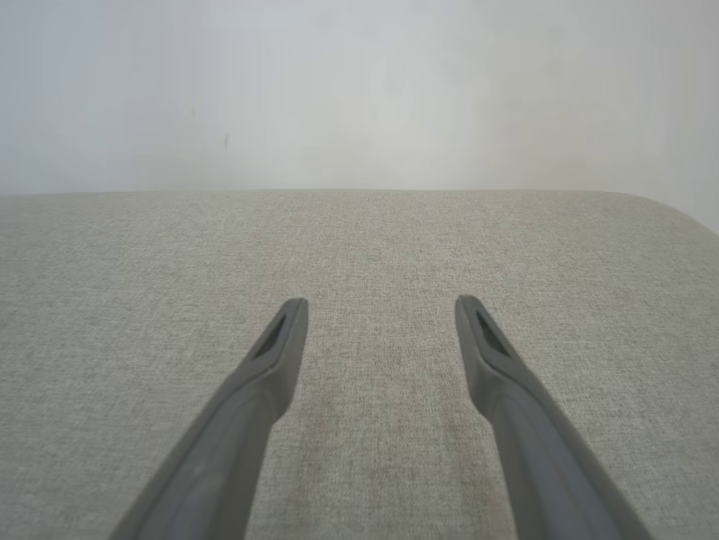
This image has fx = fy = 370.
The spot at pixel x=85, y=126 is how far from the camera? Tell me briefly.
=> 52.1 cm.
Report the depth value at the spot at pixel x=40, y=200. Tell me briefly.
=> Somewhere near 33.1 cm.
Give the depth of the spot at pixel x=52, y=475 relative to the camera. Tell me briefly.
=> Maybe 12.6 cm.
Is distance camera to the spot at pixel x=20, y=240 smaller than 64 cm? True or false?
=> True.
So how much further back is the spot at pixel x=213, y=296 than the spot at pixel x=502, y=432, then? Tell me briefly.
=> By about 12.9 cm.
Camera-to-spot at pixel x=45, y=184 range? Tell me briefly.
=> It's about 56.8 cm away.
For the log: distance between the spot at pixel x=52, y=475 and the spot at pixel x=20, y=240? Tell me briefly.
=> About 20.5 cm, straight-line.
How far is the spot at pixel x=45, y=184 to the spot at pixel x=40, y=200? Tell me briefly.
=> About 30.6 cm, straight-line.
